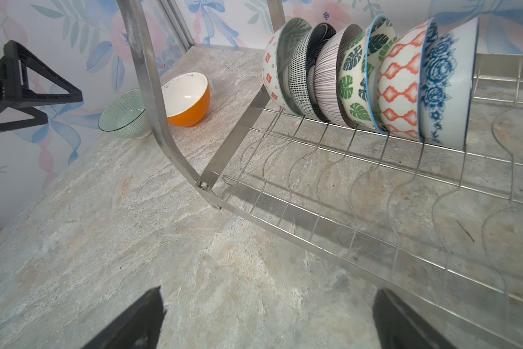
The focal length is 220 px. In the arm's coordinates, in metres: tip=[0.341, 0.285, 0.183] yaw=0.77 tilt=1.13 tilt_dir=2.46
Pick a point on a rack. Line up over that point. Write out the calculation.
Rack: pixel (473, 228)
Going straight down, the gripper lands at: (307, 330)
Error right in the picture ≈ 0.183 m
Error up in the picture ≈ 0.079 m
Picture right, in the arm's axes = (cos(yaw), sin(yaw)) = (cos(0.77), sin(0.77)) = (0.718, 0.696)
Picture up, in the arm's axes = (-sin(yaw), cos(yaw)) = (-0.696, 0.718)
Move = error right × picture right + error up × picture up = 0.183 × (0.718, 0.696) + 0.079 × (-0.696, 0.718) = (0.076, 0.184) m
Goal = tip + move = (0.341, 0.285) + (0.076, 0.184) = (0.417, 0.469) m
Length of the move = √(0.076² + 0.184²) = 0.199 m
Lined up before the move (within 0.02 m)? 0.199 ≥ 0.02, so no
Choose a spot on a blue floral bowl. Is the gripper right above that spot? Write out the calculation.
Blue floral bowl: pixel (448, 61)
Going straight down, the gripper lands at: (307, 330)
Error right in the picture ≈ 0.156 m
Error up in the picture ≈ 0.172 m
Picture right, in the arm's axes = (cos(yaw), sin(yaw)) = (cos(0.77), sin(0.77)) = (0.718, 0.696)
Picture up, in the arm's axes = (-sin(yaw), cos(yaw)) = (-0.696, 0.718)
Move = error right × picture right + error up × picture up = 0.156 × (0.718, 0.696) + 0.172 × (-0.696, 0.718) = (-0.008, 0.232) m
Goal = tip + move = (0.341, 0.285) + (-0.008, 0.232) = (0.333, 0.517) m
Length of the move = √((-0.008)² + 0.232²) = 0.232 m
Lined up (within 0.02 m)? 0.232 ≥ 0.02, so no
